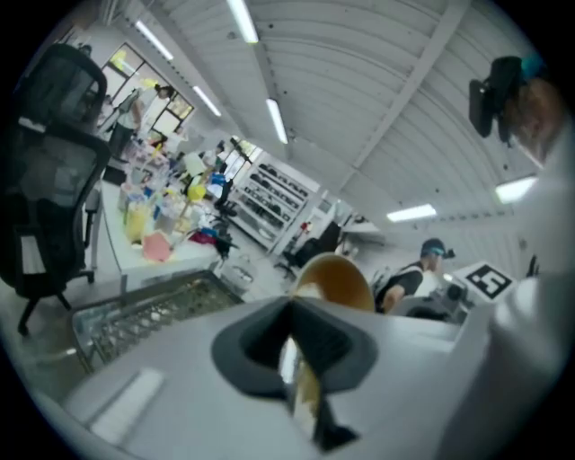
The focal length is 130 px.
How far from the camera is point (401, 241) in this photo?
357.9cm

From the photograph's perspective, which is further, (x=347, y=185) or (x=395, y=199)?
(x=347, y=185)

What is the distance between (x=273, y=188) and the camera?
12.621ft

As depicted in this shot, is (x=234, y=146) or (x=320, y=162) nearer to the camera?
(x=320, y=162)

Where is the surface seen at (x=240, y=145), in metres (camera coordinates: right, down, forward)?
(-2.037, -3.606, 4.924)

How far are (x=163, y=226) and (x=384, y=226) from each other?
15.632ft

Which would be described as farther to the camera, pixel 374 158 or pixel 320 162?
pixel 320 162

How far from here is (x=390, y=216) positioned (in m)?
2.499

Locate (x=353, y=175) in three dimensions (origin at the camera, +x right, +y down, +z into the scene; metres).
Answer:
(1.510, -1.297, 2.856)

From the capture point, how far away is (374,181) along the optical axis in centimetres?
250.9

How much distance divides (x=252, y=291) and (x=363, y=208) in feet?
12.350

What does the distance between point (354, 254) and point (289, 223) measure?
10.484 feet

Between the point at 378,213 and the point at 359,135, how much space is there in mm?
2481

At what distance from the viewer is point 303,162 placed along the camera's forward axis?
3882 mm

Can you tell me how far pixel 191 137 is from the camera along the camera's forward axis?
3.498 m

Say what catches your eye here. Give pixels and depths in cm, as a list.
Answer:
- bowl [338, 278]: 15.6 cm

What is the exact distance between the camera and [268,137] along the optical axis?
3.629 metres

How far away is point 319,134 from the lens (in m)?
2.323
